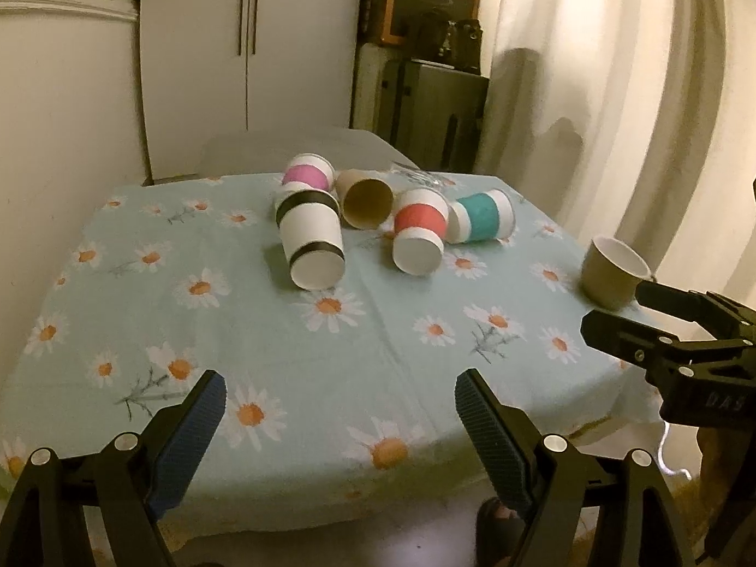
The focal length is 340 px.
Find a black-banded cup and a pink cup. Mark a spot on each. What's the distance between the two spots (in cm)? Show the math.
Black-banded cup: pixel (310, 238), depth ≈ 31.3 cm
Pink cup: pixel (308, 176), depth ≈ 42.2 cm
Offset in the image plane ≈ 9.9 cm
Depth offset = 42.2 − 31.3 = 10.9 cm
Straight-line distance = √(offset in the image plane² + depth offset²) = √(9.9² + 10.9²) = 14.7 cm
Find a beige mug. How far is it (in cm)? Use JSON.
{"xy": [612, 275], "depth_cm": 31.9}
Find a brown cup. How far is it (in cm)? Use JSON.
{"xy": [367, 201], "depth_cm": 44.0}
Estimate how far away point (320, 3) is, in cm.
110.7
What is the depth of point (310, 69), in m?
1.315
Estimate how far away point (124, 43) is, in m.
0.897
